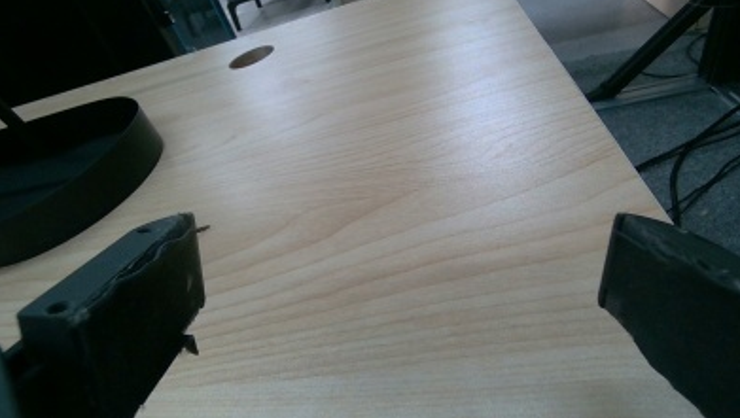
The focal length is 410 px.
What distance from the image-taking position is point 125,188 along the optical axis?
0.27 m

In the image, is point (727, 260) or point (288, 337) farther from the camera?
point (288, 337)

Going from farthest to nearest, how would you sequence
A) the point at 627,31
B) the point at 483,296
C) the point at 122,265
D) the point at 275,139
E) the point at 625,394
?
the point at 627,31
the point at 275,139
the point at 483,296
the point at 625,394
the point at 122,265

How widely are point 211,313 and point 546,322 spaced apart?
0.13 meters

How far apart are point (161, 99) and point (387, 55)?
235 millimetres

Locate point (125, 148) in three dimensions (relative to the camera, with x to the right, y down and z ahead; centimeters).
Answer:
(-15.9, -4.0, 26.5)

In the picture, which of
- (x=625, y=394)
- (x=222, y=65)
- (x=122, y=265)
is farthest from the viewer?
(x=222, y=65)

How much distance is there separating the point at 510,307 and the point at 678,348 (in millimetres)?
65

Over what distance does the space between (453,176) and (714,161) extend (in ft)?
3.87

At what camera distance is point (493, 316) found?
0.441 feet

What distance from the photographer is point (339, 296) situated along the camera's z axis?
159 mm

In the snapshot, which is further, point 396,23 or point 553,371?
point 396,23

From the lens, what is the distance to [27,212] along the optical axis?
22.9 centimetres

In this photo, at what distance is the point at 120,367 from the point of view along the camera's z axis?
64 mm

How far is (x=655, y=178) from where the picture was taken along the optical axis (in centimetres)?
104.2

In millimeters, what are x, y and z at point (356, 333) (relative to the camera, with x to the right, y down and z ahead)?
(-5, 44, 144)

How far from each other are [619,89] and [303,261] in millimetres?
1421

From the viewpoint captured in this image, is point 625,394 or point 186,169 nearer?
point 625,394

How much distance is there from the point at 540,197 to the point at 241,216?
146mm

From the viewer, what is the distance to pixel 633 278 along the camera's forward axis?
7.9 cm

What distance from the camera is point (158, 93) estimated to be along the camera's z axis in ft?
1.38

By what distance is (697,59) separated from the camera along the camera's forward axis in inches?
52.36

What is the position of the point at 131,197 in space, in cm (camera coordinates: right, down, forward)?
(-15.6, -0.7, 26.7)
